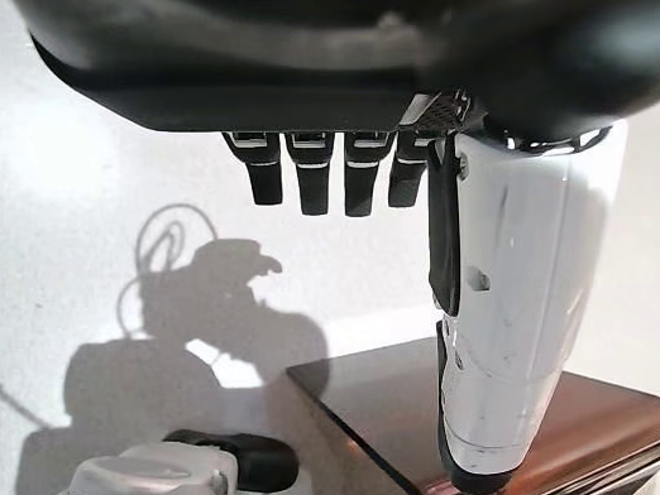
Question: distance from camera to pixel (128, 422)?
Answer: 511 mm.

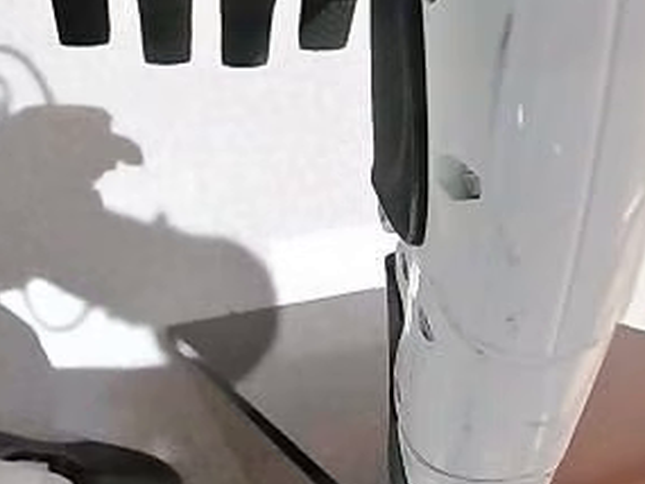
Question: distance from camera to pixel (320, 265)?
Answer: 624 mm.

